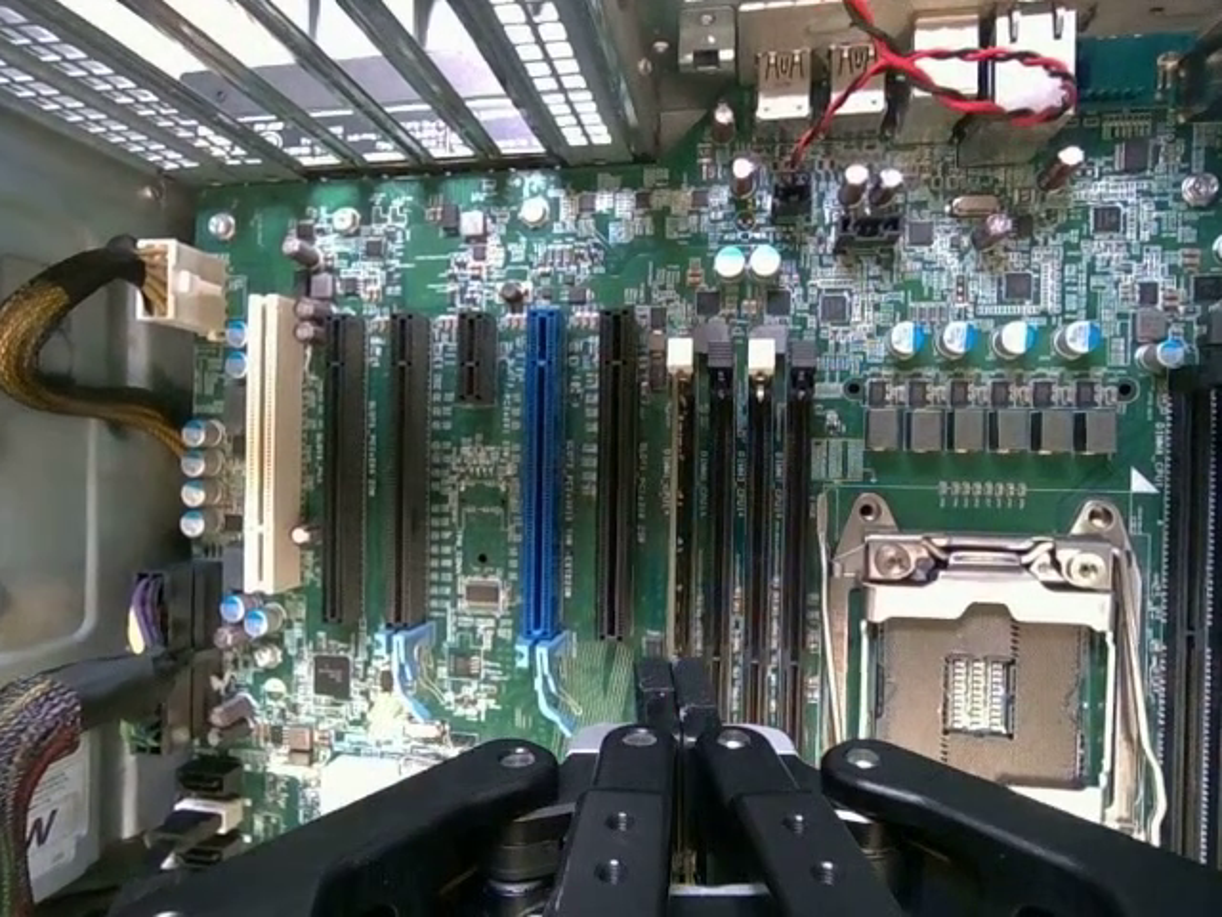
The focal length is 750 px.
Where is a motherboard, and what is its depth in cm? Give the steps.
Position in the image: (816, 428)
Opposite edges: (184, 469), (1173, 467)
Apparent size = sqrt((1173 - 184)**2 + (469 - 467)**2) = 989 px
Physical size ~ 27.1 cm
Distance from the camera = focal length * physical size / apparent size = 750 * 27.1 / 989 = 20.6 cm
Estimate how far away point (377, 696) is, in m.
0.224
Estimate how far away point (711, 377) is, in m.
0.196
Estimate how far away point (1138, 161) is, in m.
0.186
